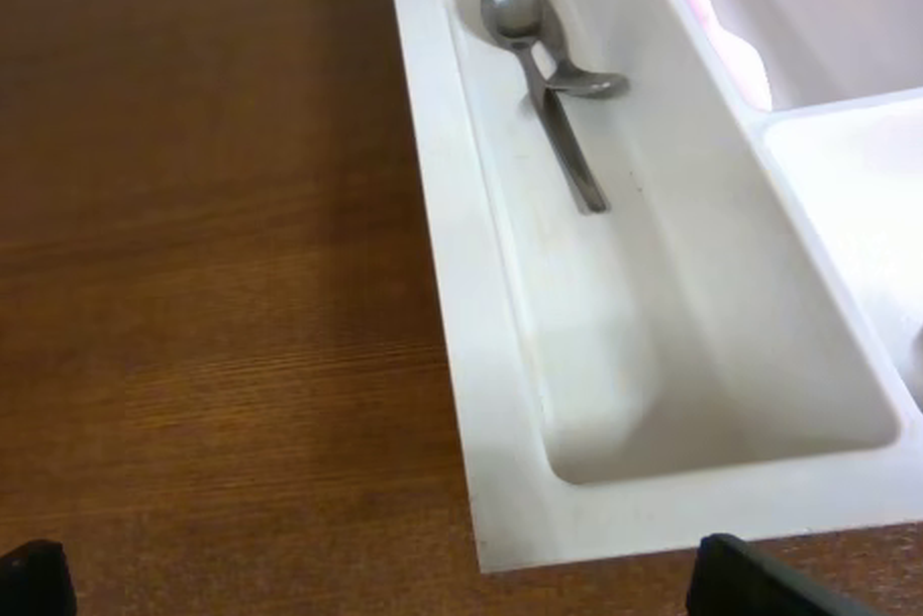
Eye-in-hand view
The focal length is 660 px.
Is the thin metal utensil handle at [548, 104] left or right of the gripper, and by how much? Answer in centimetres.

right: 6.5 centimetres

Where is the spoon at [511, 39] relative to my fingertips, in my own frame? Answer in centimetres.

right: 5.5 centimetres, up: 6.5 centimetres, forward: 24.4 centimetres

Is the thin metal utensil handle at [548, 104] still farther away than 50 centimetres along the line the tool tip is pointing?

no

Before grasping, in my camera's picture, do I need to go up or down to point straight at the thin metal utensil handle at [548, 104]?

up

